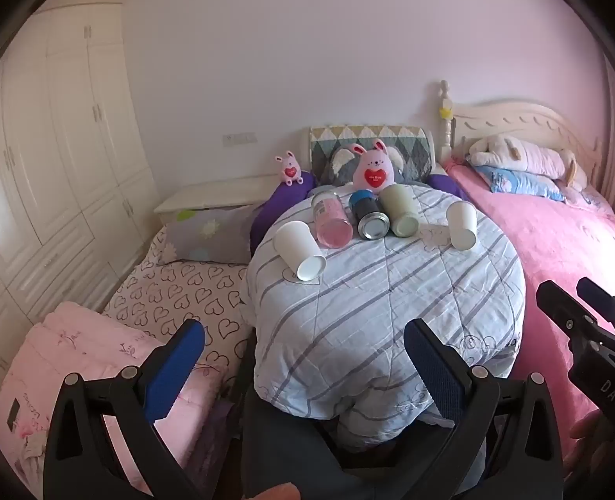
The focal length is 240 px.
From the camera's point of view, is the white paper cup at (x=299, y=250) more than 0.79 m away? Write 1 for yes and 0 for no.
0
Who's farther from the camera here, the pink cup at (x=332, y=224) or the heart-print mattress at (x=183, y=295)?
The heart-print mattress, it's more distant.
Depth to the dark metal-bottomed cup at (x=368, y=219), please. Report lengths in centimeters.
44.3 cm or so.
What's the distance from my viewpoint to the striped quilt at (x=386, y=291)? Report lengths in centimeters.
Approximately 35.6 cm.
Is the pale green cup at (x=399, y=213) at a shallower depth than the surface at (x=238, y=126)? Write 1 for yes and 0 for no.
1
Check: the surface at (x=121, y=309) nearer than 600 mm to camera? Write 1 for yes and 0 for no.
0
